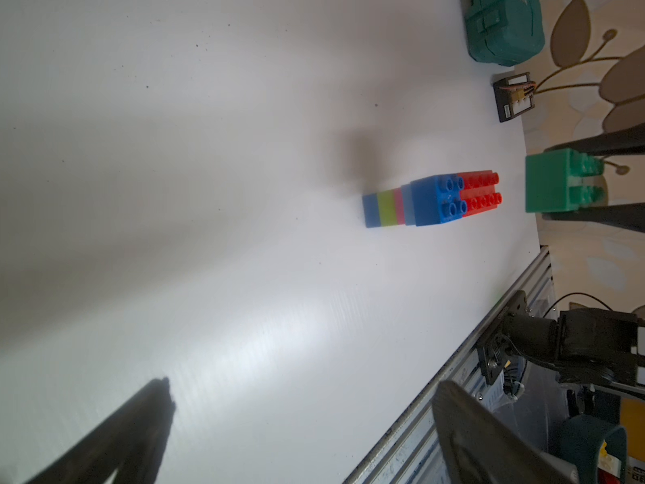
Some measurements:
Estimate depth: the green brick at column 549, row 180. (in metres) 0.158 m
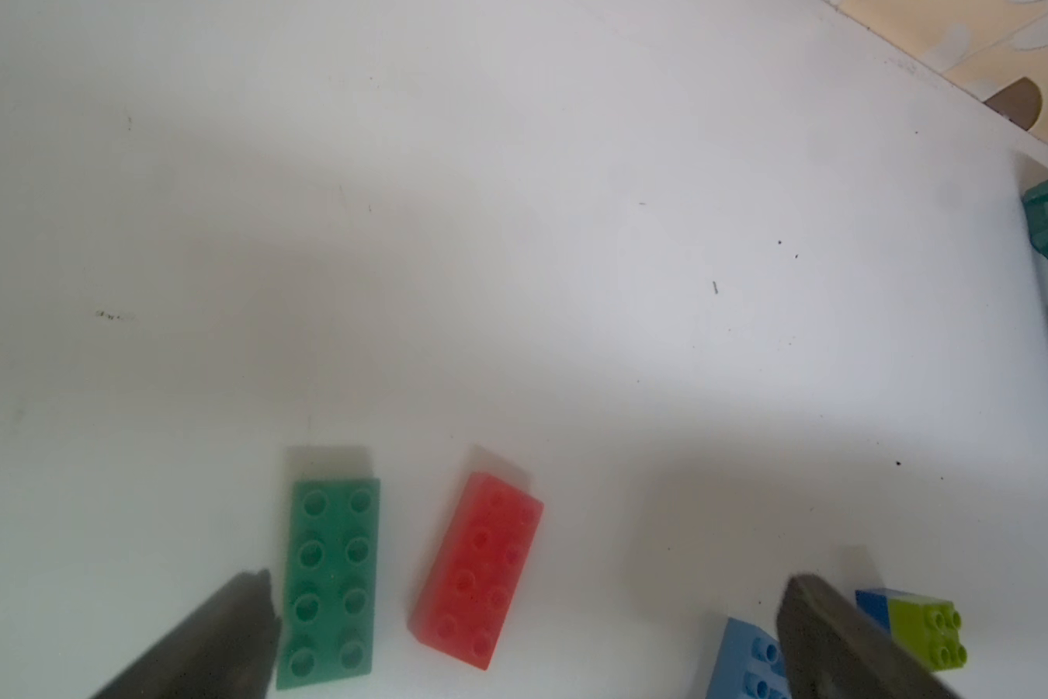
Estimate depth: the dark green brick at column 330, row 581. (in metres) 0.189 m
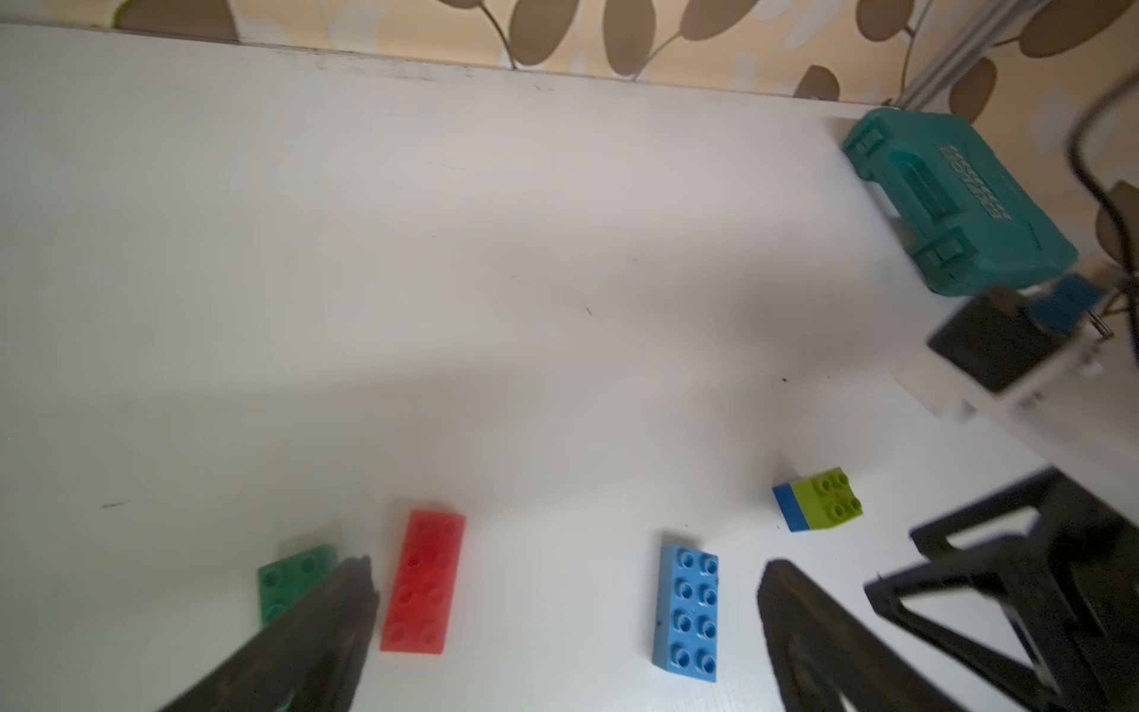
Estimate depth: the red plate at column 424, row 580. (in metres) 0.214 m
